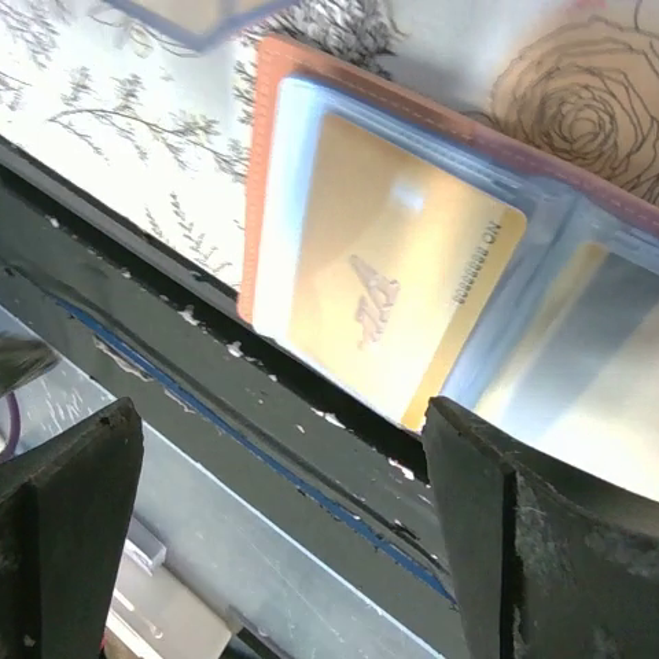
the gold card at <411, 239> real width (m):
0.05
camera depth of the gold card at <411, 239> (m):
0.15
the wallet distance from lens (m):
0.14
